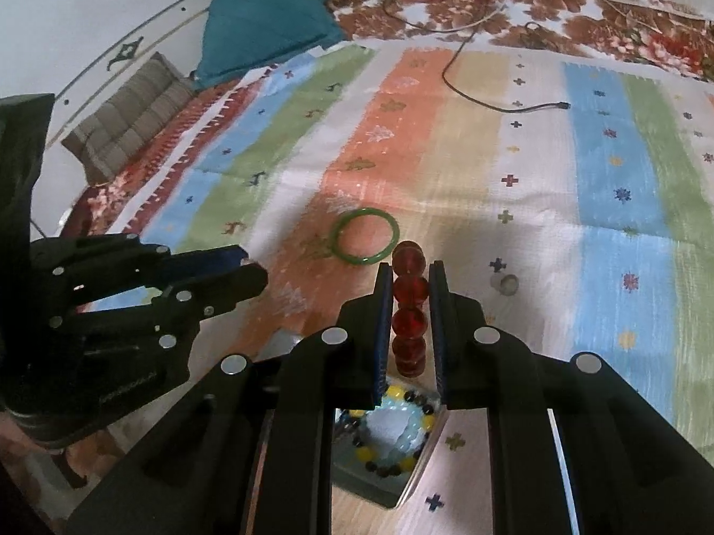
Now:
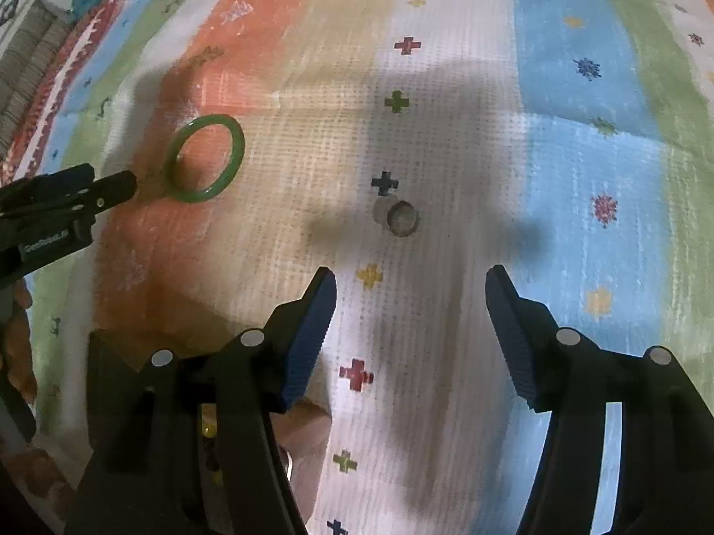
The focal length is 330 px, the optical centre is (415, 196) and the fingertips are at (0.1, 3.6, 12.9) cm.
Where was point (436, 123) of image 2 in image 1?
[529, 231]
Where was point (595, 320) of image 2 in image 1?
[625, 351]
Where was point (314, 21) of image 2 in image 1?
[442, 153]
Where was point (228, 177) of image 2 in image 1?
[386, 252]
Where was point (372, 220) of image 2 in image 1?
[489, 286]
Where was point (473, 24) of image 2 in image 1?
[549, 166]
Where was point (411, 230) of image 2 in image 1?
[513, 292]
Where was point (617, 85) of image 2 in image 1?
[642, 205]
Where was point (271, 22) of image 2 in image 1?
[409, 149]
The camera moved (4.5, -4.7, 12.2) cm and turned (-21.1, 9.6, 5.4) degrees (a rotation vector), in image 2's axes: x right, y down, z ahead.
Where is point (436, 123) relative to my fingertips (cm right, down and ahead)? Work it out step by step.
Same point in image 1: (529, 231)
Lens distortion: too large to triangulate
Estimated depth: about 20.7 cm
Right of the camera = (x - centre x) * depth / focal length = (436 - 415) * 20.7 / 330 = 1.3 cm
Down from the camera = (y - centre y) * depth / focal length = (123 - 196) * 20.7 / 330 = -4.6 cm
From the fingertips = (right, down, depth) - fingertips = (1.3, -4.6, 20.7) - (0.1, 3.6, 12.9) = (1.2, -8.2, 7.8) cm
Between the fingers? no
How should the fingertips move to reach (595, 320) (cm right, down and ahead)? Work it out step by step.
Same point in image 1: (625, 351)
Lens distortion: too large to triangulate
Estimated depth: about 16.4 cm
Right of the camera: about 10.7 cm
Down from the camera: about 7.4 cm
From the fingertips = (right, down, depth) - fingertips = (10.7, 7.4, 16.4) - (0.1, 3.6, 12.9) = (10.6, 3.8, 3.5) cm
Between the fingers? no
